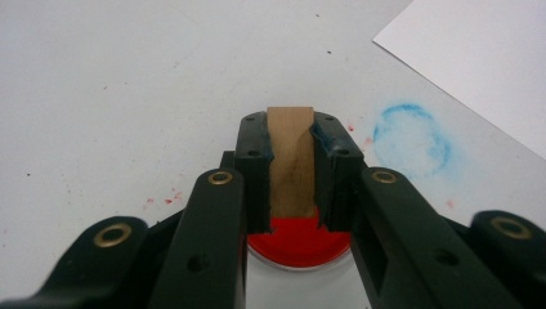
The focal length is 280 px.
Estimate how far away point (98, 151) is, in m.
0.19
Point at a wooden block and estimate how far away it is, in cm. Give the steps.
Location: (289, 119)
Endpoints: (290, 107), (290, 216)
Span in the image = 216 − 107 = 109 px
Actual span ≈ 4.0 cm
Distance from the camera = focal length × actual span / span in the image = 280 × 4.0 / 109 = 10.3 cm
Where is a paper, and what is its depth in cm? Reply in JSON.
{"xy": [470, 43], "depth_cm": 18.8}
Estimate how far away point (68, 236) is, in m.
0.17
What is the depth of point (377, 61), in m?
0.19
